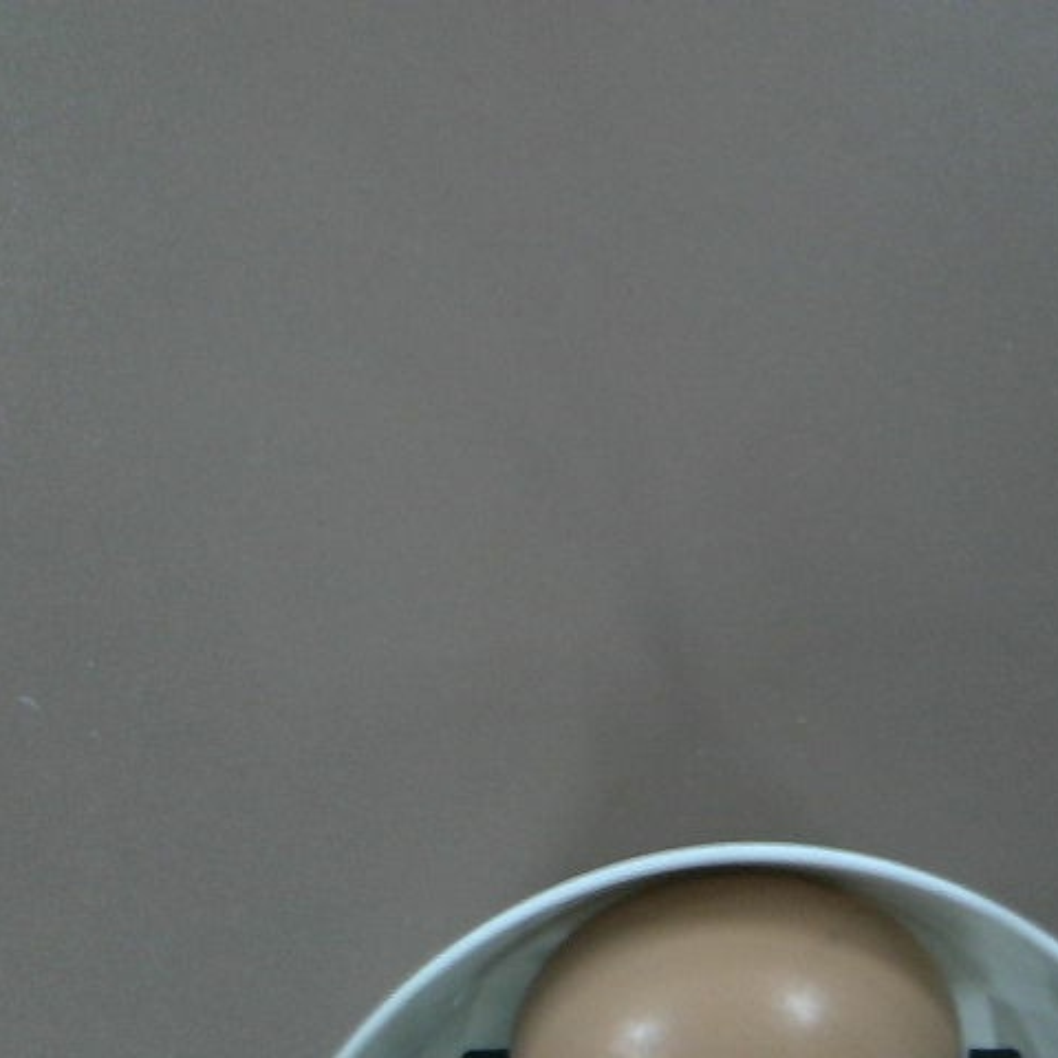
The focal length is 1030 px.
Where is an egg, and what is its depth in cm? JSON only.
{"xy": [741, 964], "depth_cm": 13.3}
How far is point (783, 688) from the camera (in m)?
0.168
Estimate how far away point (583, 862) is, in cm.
16.5
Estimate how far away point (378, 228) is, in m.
0.176
